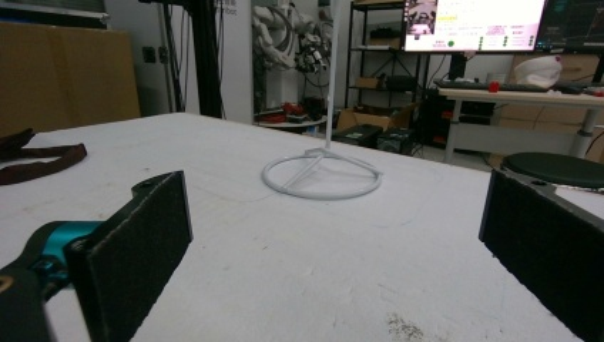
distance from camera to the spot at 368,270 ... 0.7 feet
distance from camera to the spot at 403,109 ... 8.9 feet
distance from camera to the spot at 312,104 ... 11.9 feet
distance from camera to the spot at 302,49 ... 11.3 feet
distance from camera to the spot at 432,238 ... 0.8 feet
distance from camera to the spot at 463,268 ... 0.7 feet
